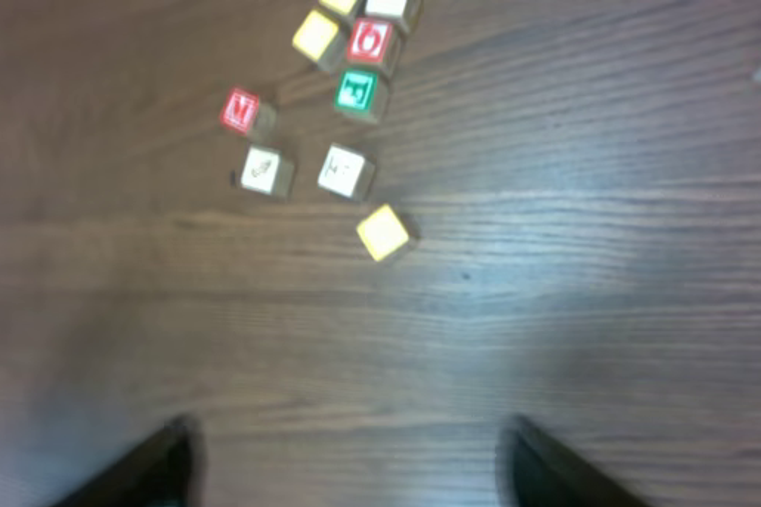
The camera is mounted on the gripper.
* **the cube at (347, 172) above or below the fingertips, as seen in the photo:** above
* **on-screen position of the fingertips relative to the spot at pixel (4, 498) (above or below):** above
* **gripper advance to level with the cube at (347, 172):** 28.2 cm
